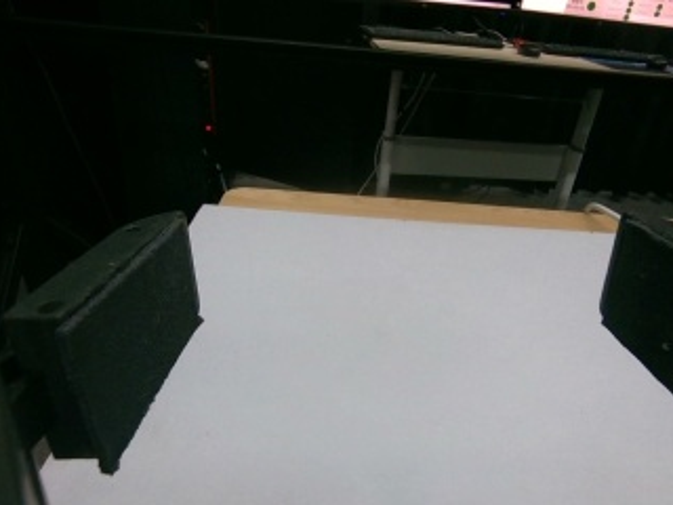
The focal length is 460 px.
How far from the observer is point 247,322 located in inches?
12.43

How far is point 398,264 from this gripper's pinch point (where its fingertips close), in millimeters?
287

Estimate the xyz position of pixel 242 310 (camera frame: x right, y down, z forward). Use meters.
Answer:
(-0.066, 0.041, 0.327)

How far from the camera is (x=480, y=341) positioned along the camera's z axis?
1.018 feet

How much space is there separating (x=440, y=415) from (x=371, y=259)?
0.555ft

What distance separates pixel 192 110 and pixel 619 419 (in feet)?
4.465

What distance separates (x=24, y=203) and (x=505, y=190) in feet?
6.836

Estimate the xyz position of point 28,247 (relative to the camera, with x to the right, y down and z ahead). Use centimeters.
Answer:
(-74.8, -1.3, 115.4)

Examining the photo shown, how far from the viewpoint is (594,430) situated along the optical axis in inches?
9.76

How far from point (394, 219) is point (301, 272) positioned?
0.140 metres

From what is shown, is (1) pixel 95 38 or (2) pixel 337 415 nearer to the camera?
(2) pixel 337 415

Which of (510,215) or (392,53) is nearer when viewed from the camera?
(510,215)

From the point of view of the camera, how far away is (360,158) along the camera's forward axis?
212.2cm

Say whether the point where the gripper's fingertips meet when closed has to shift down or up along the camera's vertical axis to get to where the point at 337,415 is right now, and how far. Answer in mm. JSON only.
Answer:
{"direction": "down", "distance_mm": 88}

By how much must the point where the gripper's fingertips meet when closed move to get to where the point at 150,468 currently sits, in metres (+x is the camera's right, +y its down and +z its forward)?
(-0.105, 0.100, 0.110)

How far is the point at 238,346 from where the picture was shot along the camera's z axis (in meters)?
0.295

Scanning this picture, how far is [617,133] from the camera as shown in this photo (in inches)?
91.21

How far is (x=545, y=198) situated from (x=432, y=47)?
4.324ft

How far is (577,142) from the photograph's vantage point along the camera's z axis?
5.774 ft

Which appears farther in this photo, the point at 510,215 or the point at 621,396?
the point at 510,215

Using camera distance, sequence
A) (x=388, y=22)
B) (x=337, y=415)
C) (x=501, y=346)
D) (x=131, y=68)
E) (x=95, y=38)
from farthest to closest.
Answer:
(x=388, y=22) → (x=131, y=68) → (x=95, y=38) → (x=501, y=346) → (x=337, y=415)

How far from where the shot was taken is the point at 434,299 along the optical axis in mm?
350

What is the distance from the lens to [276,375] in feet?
0.903

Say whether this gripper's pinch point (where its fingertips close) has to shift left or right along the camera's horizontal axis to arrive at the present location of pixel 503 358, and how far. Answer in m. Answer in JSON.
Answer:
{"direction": "right", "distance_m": 0.094}

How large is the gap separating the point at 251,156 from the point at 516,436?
6.538ft

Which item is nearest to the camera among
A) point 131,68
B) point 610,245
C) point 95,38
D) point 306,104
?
point 610,245

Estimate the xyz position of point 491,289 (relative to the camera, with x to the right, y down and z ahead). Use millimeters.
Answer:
(127, 30, 368)
